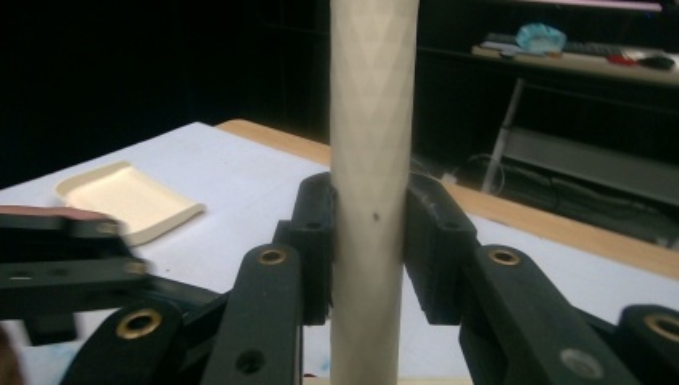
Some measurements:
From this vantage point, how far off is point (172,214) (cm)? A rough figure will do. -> 41 cm
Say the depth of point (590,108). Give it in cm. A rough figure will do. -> 132 cm
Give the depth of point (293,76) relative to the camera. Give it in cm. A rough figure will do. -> 155 cm
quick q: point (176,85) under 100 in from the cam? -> yes
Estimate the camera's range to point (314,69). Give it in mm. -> 1490 mm
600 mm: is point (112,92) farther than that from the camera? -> yes
